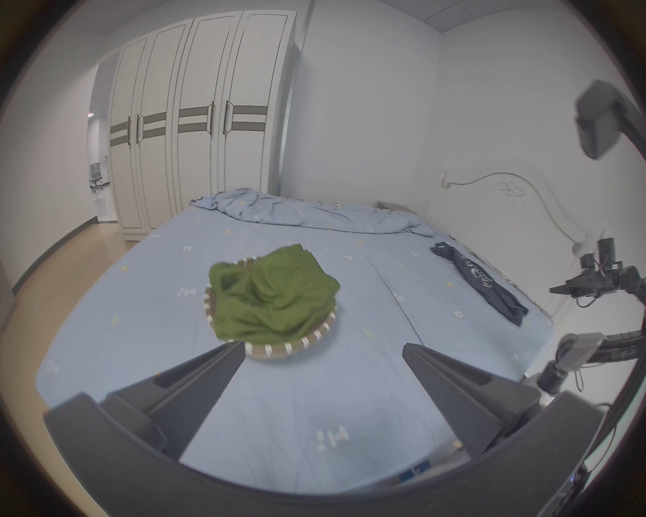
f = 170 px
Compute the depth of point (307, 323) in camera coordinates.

31.1 cm

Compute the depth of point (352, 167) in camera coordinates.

174.3 cm

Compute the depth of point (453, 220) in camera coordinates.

127.4 cm

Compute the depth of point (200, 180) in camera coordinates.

112.0 cm

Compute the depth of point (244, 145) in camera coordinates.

105.3 cm

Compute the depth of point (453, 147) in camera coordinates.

120.4 cm

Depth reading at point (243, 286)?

29.9 cm

